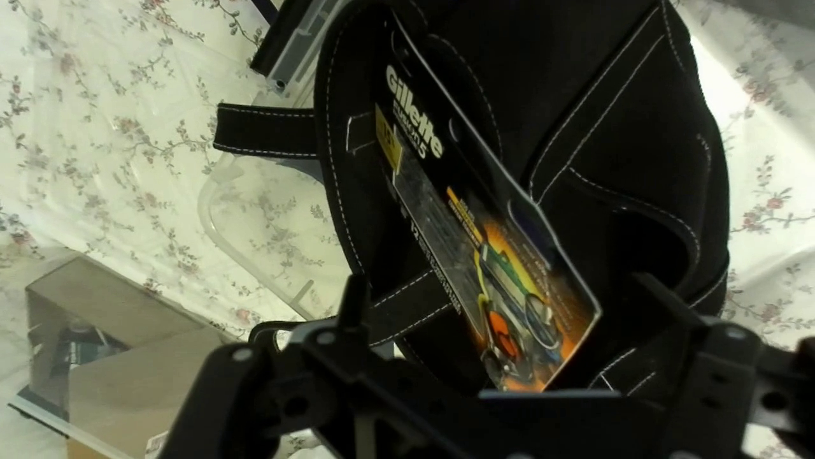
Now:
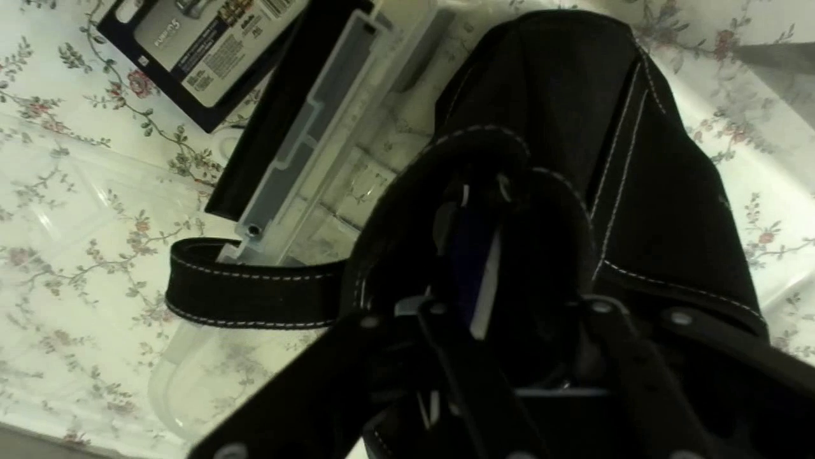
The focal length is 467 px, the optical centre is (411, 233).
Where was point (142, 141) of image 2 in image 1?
[228, 39]
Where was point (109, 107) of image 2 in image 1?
[207, 6]
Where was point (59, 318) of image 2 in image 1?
[150, 183]
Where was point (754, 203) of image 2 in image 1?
[767, 166]
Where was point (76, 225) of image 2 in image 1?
[170, 106]
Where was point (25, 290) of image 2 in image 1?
[128, 155]
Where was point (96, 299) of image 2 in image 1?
[179, 171]
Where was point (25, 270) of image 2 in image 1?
[130, 138]
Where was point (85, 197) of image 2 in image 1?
[180, 82]
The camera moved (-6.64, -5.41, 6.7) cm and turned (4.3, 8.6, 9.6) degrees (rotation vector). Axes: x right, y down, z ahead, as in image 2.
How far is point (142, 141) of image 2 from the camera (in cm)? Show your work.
In image 1: (228, 39)
Lens distortion: small
Corrected for the turn = (228, 39) rotated by (-4.3, -8.6, -9.6) degrees = (118, 106)
Shift in y = 106 - 141 = -35 px
Pixels from centre = 106 - 233 = -127 px
Depth = (focal length × move down - pixels from centre × move ahead) / shift = (467 × (-5.41) - (-127) × 6.7) / (-35) = (-2526.47 - (-850.9)) / (-35) = -1675.57 / (-35) = 47.9 cm
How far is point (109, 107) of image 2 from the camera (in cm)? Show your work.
In image 1: (207, 6)
Lens distortion: small
Corrected for the turn = (207, 6) rotated by (-4.3, -8.6, -9.6) degrees = (90, 75)
Shift in y = 75 - 107 = -32 px
Pixels from centre = 75 - 233 = -158 px
Depth = (focal length × move down - pixels from centre × move ahead) / shift = (467 × (-5.41) - (-158) × 6.7) / (-32) = (-2526.47 - (-1058.6)) / (-32) = -1467.87 / (-32) = 45.9 cm
